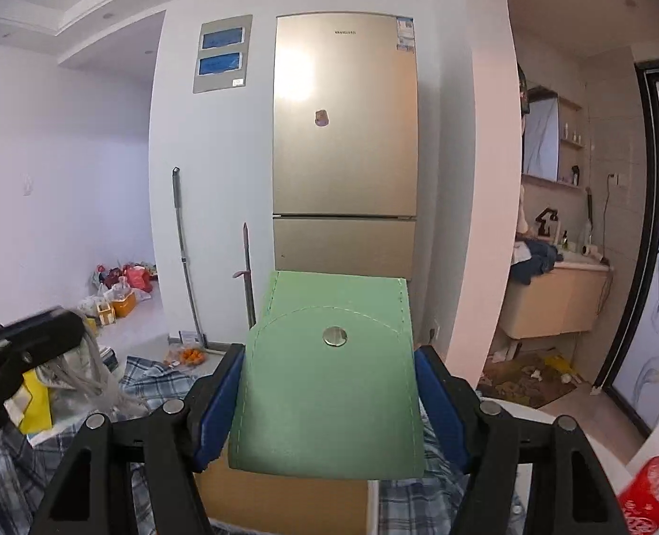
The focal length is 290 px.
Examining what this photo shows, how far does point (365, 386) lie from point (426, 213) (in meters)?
1.575

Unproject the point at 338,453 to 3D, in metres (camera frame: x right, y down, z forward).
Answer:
(0.003, 0.064, 0.085)

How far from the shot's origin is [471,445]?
0.197 ft

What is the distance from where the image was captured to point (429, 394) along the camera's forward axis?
93 mm

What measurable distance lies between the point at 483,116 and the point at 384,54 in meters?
0.469

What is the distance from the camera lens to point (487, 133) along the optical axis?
3.200 feet

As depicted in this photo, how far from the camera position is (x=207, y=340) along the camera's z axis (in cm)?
182.6

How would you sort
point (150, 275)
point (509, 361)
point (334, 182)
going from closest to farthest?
point (334, 182) < point (509, 361) < point (150, 275)

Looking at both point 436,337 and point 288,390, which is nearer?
point 288,390

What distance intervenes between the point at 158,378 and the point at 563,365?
235.8 cm

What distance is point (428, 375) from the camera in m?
0.097

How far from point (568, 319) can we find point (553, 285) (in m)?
0.323

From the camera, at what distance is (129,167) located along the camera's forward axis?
8.557ft

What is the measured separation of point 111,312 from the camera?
2031mm

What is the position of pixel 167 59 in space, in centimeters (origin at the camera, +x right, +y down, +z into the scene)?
(-101.0, -131.4, 125.9)

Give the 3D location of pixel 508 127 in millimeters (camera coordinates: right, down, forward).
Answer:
(755, -597, 955)

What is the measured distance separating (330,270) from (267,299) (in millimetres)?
964

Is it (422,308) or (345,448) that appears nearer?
(345,448)

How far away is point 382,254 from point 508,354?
136.9cm

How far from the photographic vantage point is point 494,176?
1.026 m

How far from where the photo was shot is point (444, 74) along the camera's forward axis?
1.200 m

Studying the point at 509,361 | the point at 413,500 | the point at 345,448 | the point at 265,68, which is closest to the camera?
the point at 345,448
